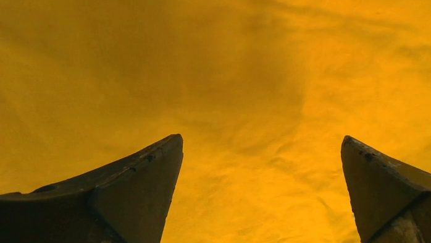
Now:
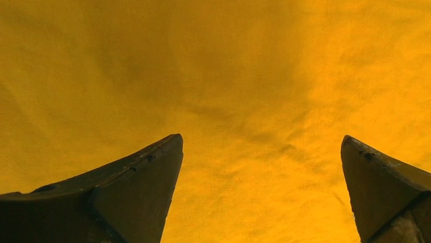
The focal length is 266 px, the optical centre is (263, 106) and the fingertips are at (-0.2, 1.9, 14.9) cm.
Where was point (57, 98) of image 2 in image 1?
[55, 109]
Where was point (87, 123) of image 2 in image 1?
[84, 131]
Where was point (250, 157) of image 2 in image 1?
[240, 167]
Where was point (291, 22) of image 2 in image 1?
[276, 39]
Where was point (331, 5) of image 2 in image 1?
[312, 24]
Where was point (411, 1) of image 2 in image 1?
[384, 20]
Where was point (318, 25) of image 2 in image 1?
[301, 41]
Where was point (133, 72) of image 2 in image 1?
[126, 86]
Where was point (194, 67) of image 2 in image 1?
[184, 82]
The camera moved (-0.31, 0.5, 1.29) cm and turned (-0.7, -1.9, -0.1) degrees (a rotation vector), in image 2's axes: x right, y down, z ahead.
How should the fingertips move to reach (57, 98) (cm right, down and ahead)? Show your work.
Same point in image 1: (55, 109)
Lens distortion: small
Corrected for the turn = (55, 109) rotated by (0.7, 1.9, 0.1) degrees = (69, 105)
Parallax in x = 69 - 57 = 12 px
Pixels from centre = 69 - 263 = -194 px
Depth = (focal length * move right - pixels from centre * move ahead) / parallax = (266 * (-0.31) - (-194) * 1.29) / 12 = (-82.46 - (-250.26)) / 12 = 167.8 / 12 = 14.0 cm
Right of the camera ≈ -11.0 cm
Down from the camera ≈ -0.4 cm
From the fingertips = (right, down, depth) - fingertips = (-11.0, -0.4, 14.0) - (-0.2, 1.9, 14.9) = (-10.8, -2.3, -0.9) cm
Between the fingers? no
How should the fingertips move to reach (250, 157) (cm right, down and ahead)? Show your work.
Same point in image 1: (240, 167)
Lens distortion: small
Corrected for the turn = (240, 167) rotated by (0.7, 1.9, 0.1) degrees = (249, 163)
Parallax in y = 163 - 157 = 6 px, too small to triangulate
Depth ≈ 19.2 cm
Right of the camera = (x - centre x) * depth / focal length = (250 - 263) * 19.2 / 266 = -0.9 cm
Down from the camera = (y - centre y) * depth / focal length = (157 - 106) * 19.2 / 266 = 3.7 cm
From the fingertips = (right, down, depth) - fingertips = (-0.9, 3.7, 19.2) - (-0.2, 1.9, 14.9) = (-0.7, 1.8, 4.3) cm
Between the fingers? no
